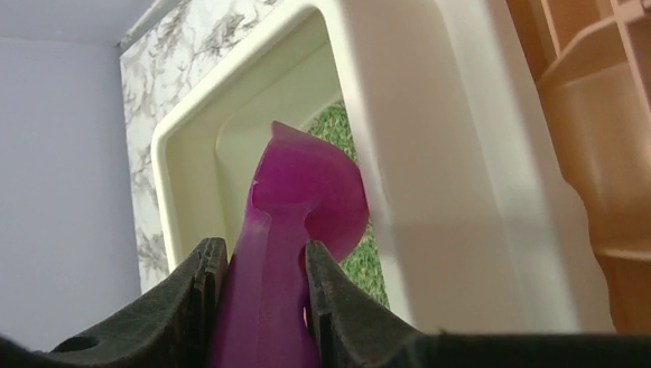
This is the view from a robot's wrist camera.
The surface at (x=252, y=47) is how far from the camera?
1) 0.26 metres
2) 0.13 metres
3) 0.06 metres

1) 0.26 metres

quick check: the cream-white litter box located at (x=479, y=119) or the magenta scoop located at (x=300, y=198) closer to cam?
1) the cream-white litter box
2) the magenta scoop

2) the magenta scoop

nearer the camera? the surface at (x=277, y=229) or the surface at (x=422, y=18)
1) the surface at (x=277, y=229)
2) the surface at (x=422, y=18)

1) the surface at (x=277, y=229)

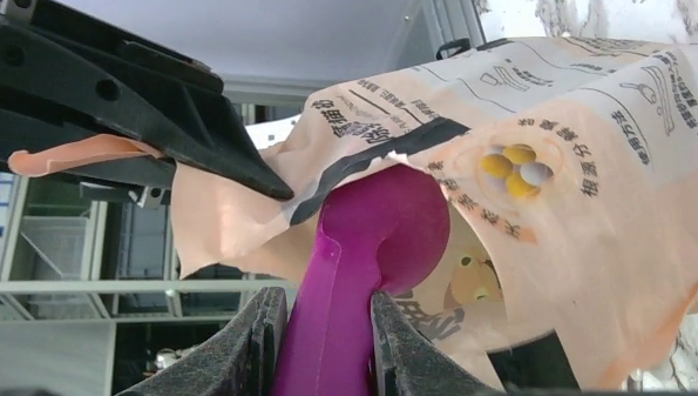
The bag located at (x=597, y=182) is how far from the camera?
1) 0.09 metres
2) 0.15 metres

2) 0.15 metres

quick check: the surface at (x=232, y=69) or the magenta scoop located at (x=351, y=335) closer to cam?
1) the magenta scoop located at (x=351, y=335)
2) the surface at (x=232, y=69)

1) the magenta scoop located at (x=351, y=335)

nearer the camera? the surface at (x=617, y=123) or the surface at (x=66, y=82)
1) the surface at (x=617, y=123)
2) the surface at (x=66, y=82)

1) the surface at (x=617, y=123)

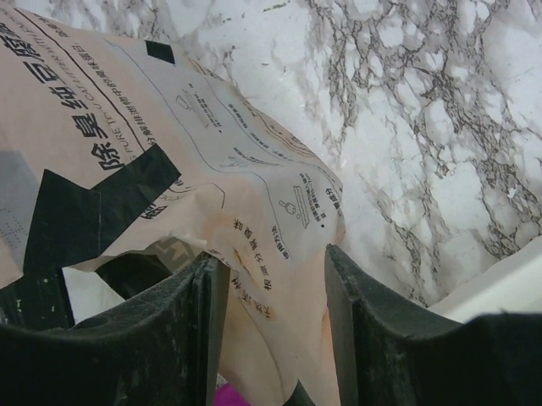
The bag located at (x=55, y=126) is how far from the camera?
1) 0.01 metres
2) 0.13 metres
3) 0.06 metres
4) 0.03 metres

2) 0.13 metres

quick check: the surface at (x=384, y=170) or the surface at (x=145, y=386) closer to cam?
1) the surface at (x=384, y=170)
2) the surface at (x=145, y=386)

2) the surface at (x=145, y=386)

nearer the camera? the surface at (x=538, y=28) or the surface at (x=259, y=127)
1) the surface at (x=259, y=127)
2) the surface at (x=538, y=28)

1) the surface at (x=259, y=127)

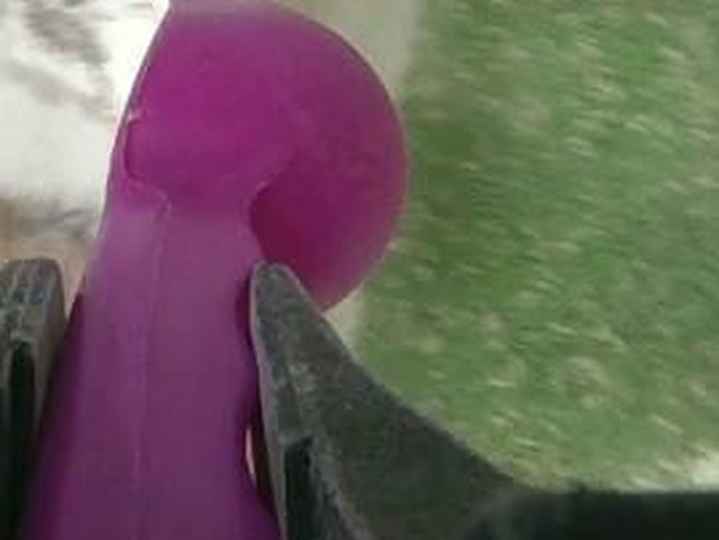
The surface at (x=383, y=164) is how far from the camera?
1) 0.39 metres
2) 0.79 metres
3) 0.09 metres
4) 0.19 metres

4) 0.19 metres

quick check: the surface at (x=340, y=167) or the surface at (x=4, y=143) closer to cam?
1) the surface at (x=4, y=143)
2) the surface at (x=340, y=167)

2) the surface at (x=340, y=167)

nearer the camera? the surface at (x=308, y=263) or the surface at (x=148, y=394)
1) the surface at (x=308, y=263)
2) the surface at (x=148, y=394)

2) the surface at (x=148, y=394)

